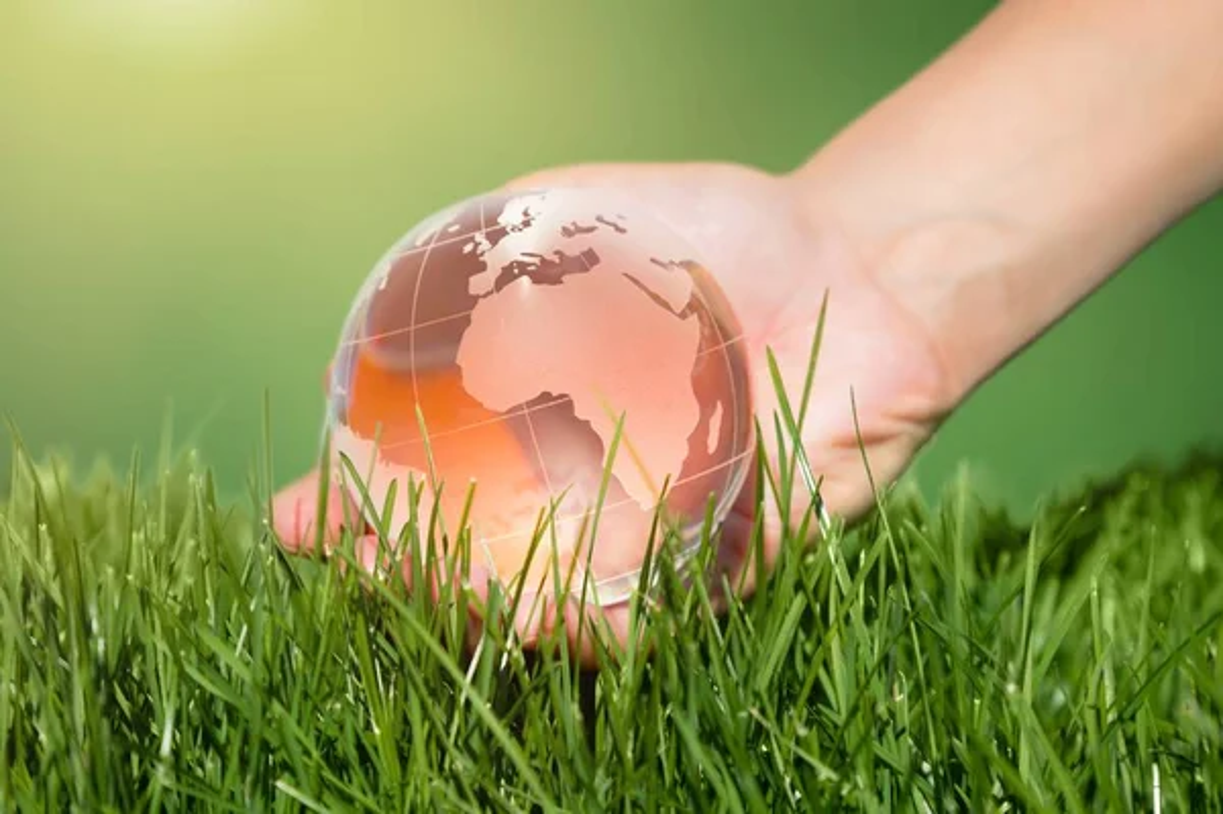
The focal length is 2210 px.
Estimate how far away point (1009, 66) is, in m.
0.547
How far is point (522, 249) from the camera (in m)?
0.441
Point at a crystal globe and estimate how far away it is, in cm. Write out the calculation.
Position in the image: (545, 386)
Endpoints: (345, 325), (749, 451)
Apparent size = √((749 - 345)² + (451 - 325)²) = 423 px
Actual size ≈ 8.4 cm
Distance = focal length · actual size / apparent size = 2210 · 8.4 / 423 = 43.9 cm
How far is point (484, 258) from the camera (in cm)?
44.3
